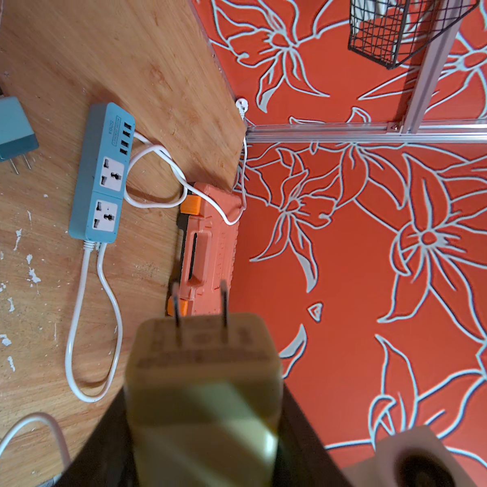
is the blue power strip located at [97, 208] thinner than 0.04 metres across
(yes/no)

no

